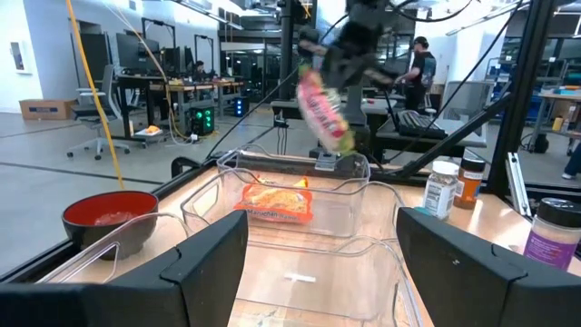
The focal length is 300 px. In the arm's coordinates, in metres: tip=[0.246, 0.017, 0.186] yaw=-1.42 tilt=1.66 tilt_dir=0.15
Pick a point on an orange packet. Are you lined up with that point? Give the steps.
Orange packet: at (271, 202)
Where the gripper would land if lowered straight down: below the picture
Error right in the picture: about -0.039 m
Error up in the picture: about 0.373 m
Picture right, in the arm's axes = (cos(yaw), sin(yaw)) = (cos(-1.42), sin(-1.42)) = (0.150, -0.989)
Picture up, in the arm's axes = (-sin(yaw), cos(yaw)) = (0.989, 0.150)
Move = error right * picture right + error up * picture up = -0.039 * (0.150, -0.989) + 0.373 * (0.989, 0.150) = (0.363, 0.095) m
New position = tip + move = (0.246, 0.017) + (0.363, 0.095) = (0.609, 0.112) m
Distance to move = sqrt(0.363^2 + 0.095^2) = 0.375 m
Lined up (within 0.02 m)? 0.375 >= 0.02, so no
